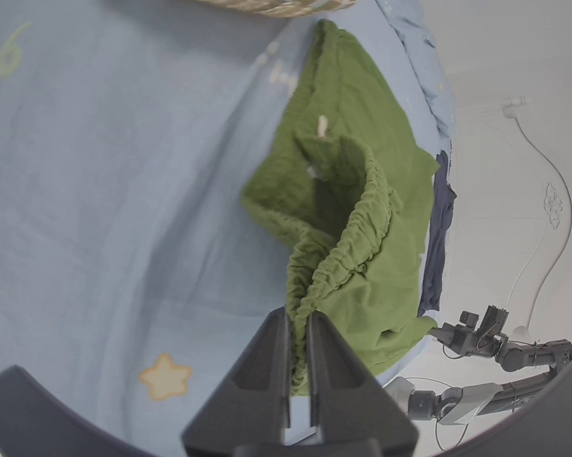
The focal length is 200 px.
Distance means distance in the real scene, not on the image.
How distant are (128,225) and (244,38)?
0.15 meters

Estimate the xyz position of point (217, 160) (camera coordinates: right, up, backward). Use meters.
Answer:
(-0.044, 0.042, -0.123)

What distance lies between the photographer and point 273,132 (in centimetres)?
14.8

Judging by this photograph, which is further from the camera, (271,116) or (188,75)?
(271,116)

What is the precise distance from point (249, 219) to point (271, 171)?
0.04 metres

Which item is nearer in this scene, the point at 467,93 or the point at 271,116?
the point at 271,116

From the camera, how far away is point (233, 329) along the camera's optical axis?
0.471 ft

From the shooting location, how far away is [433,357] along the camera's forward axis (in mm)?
714

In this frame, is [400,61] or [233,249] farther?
[400,61]

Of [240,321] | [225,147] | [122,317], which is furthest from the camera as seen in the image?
[240,321]

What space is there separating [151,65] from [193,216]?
0.314 feet

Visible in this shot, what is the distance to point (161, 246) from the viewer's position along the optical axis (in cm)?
10.8

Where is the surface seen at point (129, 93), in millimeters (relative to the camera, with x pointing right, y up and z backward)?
(-88, 71, -82)

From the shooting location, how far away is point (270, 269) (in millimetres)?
161

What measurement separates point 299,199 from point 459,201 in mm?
1126

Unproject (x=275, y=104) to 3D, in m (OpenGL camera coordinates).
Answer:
(-0.009, 0.098, -0.146)

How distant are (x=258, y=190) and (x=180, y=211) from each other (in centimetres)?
5.5

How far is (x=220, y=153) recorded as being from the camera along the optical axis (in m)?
0.12

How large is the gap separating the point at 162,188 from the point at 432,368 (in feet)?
3.77

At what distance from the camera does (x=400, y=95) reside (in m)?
0.35

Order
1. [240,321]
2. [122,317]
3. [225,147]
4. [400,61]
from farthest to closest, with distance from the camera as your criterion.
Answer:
[400,61] → [240,321] → [225,147] → [122,317]

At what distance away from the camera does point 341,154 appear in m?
0.14

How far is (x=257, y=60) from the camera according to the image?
0.13 metres
